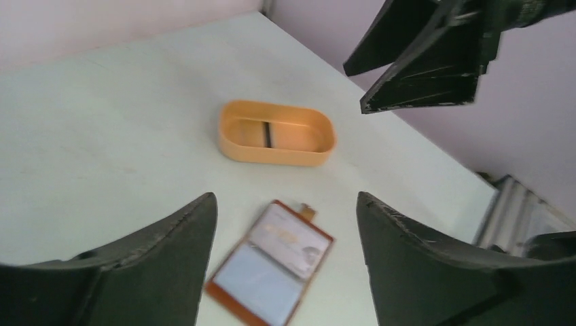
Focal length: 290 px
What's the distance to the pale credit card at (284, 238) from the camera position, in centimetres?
Depth: 38.1 cm.
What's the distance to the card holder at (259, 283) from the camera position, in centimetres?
Depth: 34.8 cm.
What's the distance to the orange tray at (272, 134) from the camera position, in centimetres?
Depth: 50.6 cm.
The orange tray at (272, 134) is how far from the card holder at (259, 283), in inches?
Somewhere around 9.9 in.
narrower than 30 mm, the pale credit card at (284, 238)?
Nope.
